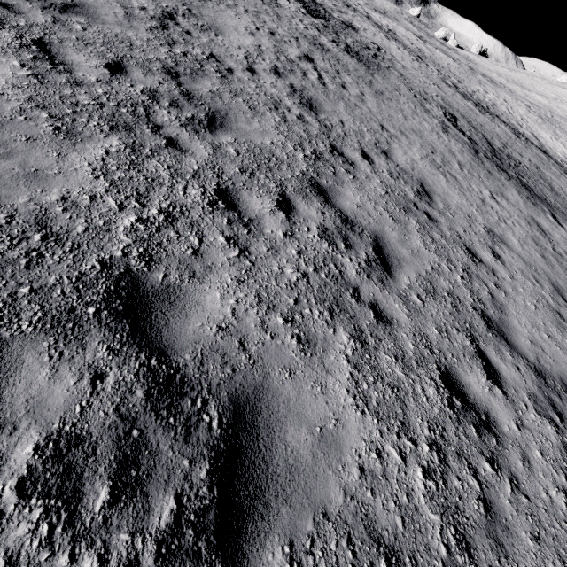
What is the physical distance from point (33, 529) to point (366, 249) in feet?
15.8

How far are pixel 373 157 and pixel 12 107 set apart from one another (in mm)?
7322

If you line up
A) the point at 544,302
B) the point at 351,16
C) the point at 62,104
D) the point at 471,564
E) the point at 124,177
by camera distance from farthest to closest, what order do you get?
the point at 351,16 > the point at 544,302 > the point at 62,104 > the point at 124,177 > the point at 471,564

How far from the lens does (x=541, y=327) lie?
229 inches

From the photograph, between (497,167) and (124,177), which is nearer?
(124,177)

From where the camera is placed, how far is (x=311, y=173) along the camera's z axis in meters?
5.84

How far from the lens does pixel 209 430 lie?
2.29 meters

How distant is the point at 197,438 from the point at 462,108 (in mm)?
26950

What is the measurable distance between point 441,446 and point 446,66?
160ft

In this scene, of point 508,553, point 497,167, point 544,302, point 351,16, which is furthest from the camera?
point 351,16

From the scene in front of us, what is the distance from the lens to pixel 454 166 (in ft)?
34.2

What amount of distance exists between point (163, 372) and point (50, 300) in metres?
1.12

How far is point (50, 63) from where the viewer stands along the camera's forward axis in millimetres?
4484

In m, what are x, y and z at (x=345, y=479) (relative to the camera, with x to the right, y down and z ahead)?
(0.54, 1.73, 2.50)

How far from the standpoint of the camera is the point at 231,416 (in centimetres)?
243

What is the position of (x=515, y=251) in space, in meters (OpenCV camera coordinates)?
(6.36, -0.89, 7.79)

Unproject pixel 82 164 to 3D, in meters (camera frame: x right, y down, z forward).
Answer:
(-2.48, -1.47, 3.50)

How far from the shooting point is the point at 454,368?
3984 millimetres

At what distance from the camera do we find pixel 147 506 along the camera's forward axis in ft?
6.09

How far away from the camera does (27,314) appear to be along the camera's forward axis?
2250 mm

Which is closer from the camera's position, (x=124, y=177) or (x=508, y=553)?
(x=508, y=553)

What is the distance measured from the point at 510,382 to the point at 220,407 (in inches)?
175

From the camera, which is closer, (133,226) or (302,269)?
(133,226)
